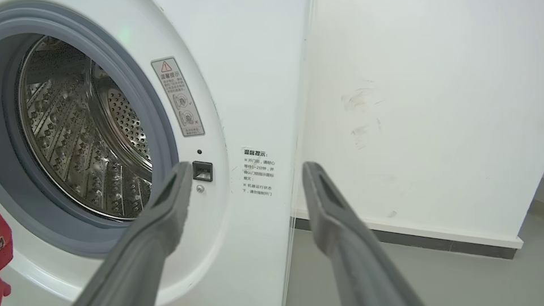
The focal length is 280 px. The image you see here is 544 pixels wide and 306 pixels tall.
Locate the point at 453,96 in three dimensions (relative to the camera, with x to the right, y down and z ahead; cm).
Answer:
(48.2, -15.2, 78.8)

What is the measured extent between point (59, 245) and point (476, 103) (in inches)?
38.98

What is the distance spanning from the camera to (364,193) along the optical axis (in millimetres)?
919

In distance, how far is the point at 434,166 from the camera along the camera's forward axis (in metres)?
0.85

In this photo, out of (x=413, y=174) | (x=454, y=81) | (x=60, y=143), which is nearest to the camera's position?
(x=60, y=143)

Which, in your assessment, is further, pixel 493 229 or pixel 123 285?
pixel 493 229

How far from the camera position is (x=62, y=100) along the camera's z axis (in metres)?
0.63

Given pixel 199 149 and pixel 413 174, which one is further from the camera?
pixel 413 174

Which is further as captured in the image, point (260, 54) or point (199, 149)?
point (199, 149)

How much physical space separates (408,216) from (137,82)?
2.940 feet

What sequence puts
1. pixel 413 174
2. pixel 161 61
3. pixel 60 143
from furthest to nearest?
pixel 413 174 → pixel 60 143 → pixel 161 61

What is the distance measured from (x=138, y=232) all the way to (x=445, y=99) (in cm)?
89.4

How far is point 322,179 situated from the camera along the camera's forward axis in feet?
0.33

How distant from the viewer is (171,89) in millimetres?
275

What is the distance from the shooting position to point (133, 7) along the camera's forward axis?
0.807 feet

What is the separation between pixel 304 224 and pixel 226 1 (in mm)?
850

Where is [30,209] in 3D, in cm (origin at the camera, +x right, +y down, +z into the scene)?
(-37.6, 8.8, 39.3)

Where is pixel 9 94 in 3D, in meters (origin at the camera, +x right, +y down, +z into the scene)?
(-0.409, -0.092, 0.388)

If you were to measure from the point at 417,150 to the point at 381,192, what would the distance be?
0.535 ft

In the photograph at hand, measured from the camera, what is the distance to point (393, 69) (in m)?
0.79

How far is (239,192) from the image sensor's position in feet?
0.92

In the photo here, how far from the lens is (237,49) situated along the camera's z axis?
0.763ft

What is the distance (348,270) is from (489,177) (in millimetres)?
973
